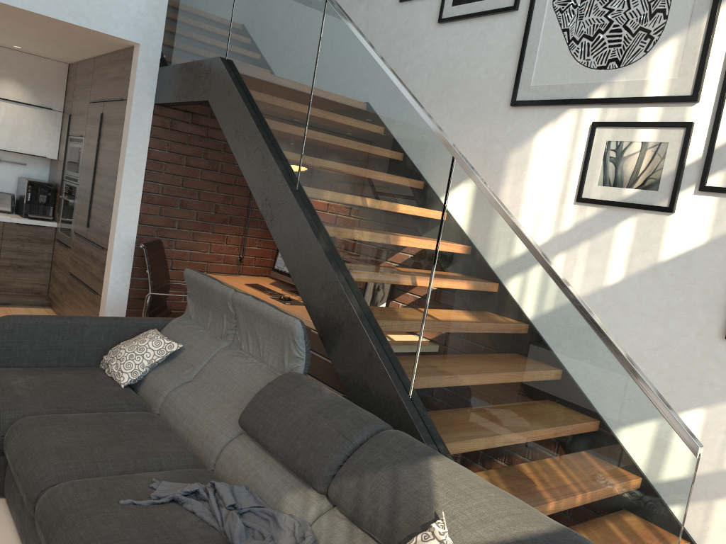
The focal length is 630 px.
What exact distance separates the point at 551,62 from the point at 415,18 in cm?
127

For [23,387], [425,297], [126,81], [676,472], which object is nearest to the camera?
[676,472]

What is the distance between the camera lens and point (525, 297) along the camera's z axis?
2.04 meters

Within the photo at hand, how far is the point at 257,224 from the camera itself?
5428 millimetres

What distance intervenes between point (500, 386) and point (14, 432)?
6.40 feet

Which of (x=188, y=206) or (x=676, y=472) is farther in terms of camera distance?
(x=188, y=206)

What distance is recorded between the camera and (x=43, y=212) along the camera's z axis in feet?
20.2

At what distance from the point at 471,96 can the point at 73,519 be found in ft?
10.1

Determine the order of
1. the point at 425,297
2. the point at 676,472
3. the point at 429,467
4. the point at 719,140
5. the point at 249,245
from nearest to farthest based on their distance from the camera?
1. the point at 676,472
2. the point at 429,467
3. the point at 425,297
4. the point at 719,140
5. the point at 249,245

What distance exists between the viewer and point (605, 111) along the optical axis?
314cm

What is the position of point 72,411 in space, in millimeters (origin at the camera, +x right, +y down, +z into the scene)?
(-1313, 633, 2843)

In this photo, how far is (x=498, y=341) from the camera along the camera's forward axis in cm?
211

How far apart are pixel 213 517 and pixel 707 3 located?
115 inches

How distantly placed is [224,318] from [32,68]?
13.8ft

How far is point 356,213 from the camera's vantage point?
109 inches

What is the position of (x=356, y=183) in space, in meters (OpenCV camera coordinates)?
(-0.03, -0.39, 2.78)

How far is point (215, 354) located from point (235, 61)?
1792 millimetres

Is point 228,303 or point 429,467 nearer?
point 429,467

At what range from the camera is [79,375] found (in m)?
3.25

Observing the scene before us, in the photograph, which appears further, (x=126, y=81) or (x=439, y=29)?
(x=126, y=81)

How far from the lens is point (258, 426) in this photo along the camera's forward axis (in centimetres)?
248

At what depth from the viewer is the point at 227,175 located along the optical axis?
518 cm

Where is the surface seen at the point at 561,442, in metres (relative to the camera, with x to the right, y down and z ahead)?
(0.60, 0.52, 1.90)
